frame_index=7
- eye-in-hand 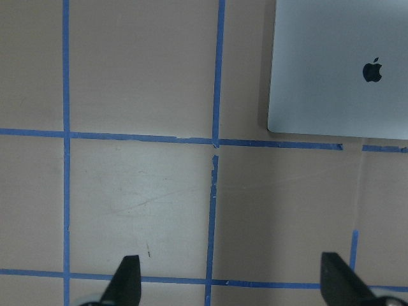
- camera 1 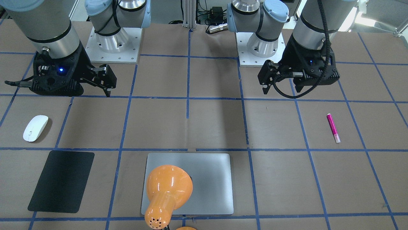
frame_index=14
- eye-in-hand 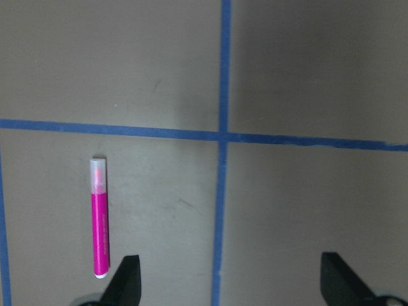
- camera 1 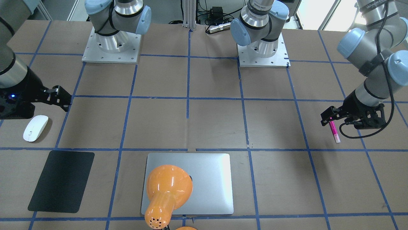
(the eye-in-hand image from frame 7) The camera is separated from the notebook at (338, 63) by 45 cm.
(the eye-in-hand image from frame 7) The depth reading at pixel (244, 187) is 48 cm.
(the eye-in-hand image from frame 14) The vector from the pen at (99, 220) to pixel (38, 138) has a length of 10 cm.
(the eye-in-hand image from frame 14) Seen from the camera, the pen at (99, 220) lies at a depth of 30 cm.
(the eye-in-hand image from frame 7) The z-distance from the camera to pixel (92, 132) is 47 cm.
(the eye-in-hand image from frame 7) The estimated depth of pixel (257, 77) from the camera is 46 cm.
